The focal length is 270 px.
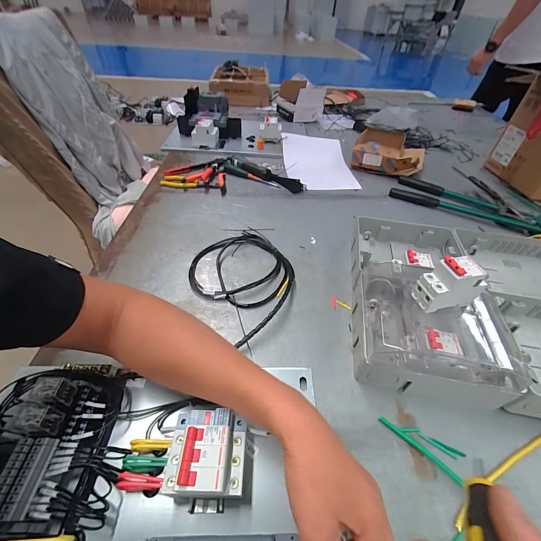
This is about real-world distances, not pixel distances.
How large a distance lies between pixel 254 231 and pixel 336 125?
755mm

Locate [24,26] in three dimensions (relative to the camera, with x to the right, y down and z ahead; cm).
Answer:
(-65.1, -64.5, 72.4)

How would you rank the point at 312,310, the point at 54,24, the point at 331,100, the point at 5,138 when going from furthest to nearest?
the point at 331,100
the point at 54,24
the point at 5,138
the point at 312,310

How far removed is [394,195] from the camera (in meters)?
0.771

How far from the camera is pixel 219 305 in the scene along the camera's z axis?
488 mm

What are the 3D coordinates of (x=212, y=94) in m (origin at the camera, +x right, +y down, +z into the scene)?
(-0.201, -0.610, 0.949)

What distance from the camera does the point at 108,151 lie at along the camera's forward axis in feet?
3.069

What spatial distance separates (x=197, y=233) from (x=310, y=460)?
51.2 cm

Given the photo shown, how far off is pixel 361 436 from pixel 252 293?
27.6cm

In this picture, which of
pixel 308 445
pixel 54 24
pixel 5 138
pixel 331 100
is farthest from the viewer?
pixel 331 100

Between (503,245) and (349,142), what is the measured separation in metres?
0.656

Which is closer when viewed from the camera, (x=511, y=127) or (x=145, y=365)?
(x=145, y=365)

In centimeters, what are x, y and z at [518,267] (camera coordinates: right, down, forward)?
(51.6, -0.7, 57.0)

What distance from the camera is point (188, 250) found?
23.15 inches

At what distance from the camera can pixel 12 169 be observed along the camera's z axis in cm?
193.8

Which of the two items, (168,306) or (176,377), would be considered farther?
(168,306)

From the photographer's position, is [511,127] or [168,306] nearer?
[168,306]

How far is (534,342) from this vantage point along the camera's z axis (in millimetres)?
441

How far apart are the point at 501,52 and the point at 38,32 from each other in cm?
202.2

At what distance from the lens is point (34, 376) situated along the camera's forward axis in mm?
362

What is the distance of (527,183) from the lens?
0.819 m

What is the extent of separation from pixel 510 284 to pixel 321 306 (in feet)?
1.222

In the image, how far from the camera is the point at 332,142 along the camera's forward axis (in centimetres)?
91.5
